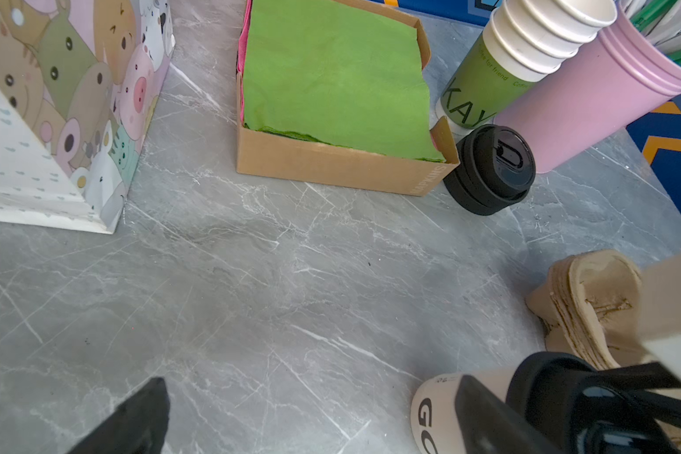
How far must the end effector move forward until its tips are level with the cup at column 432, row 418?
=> 6.6 centimetres.
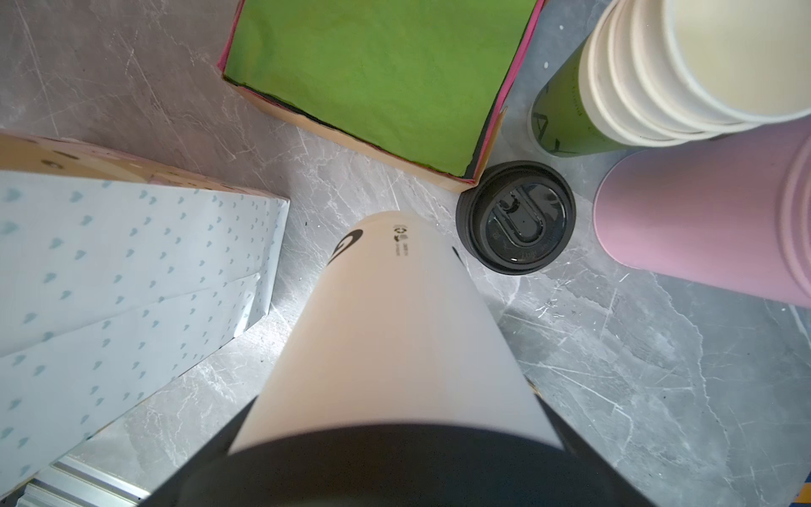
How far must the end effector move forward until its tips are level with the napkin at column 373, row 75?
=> 19.5 centimetres.
